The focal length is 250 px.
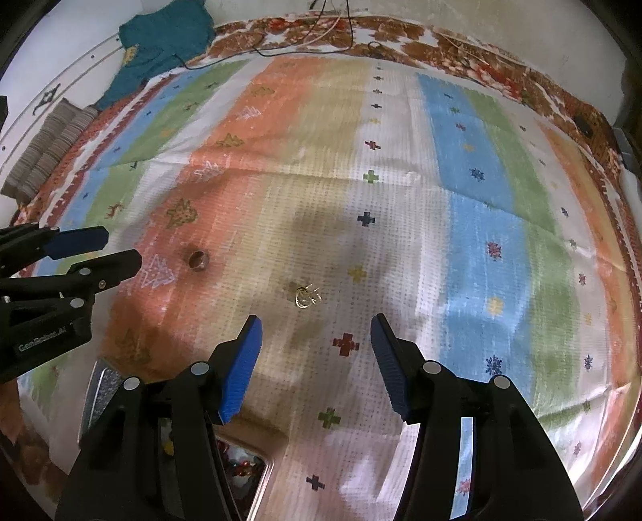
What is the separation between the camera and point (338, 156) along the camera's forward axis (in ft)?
0.856

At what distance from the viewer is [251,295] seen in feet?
0.651

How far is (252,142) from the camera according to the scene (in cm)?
28.0

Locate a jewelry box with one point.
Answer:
(263, 477)

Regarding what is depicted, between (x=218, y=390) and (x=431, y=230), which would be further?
(x=431, y=230)

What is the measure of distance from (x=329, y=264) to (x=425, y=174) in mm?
156

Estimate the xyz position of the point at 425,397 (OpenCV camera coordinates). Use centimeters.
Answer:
(3.5, 4.5, 6.7)

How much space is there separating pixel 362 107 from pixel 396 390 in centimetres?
36.1

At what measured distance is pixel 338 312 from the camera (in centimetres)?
19.0

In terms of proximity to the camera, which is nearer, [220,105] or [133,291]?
[133,291]

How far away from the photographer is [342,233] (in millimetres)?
219

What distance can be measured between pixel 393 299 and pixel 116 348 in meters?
0.261

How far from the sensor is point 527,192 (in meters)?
0.247

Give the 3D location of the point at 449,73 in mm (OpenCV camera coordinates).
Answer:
(317, -461, 410)

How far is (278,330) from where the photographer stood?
186mm

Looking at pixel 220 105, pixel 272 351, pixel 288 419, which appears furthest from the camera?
pixel 220 105

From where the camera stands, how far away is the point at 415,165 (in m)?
0.255

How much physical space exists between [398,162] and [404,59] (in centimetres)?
43.9
